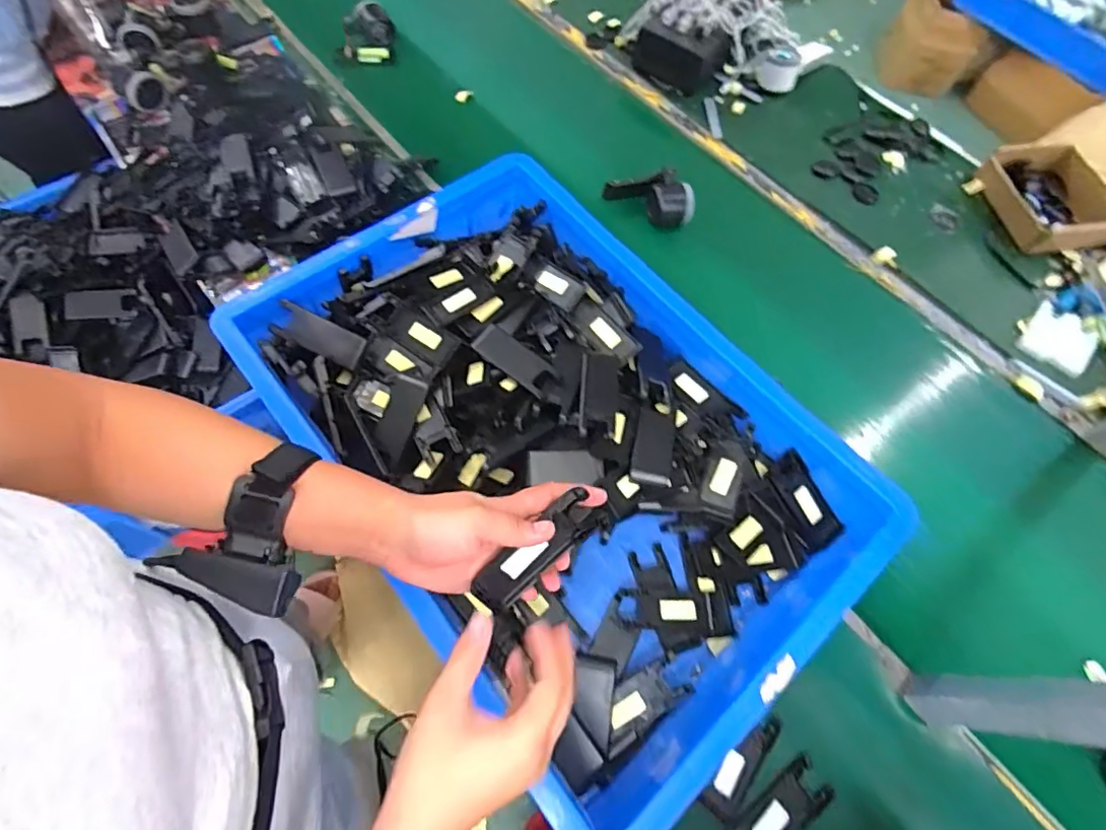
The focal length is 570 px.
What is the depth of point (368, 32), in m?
0.988
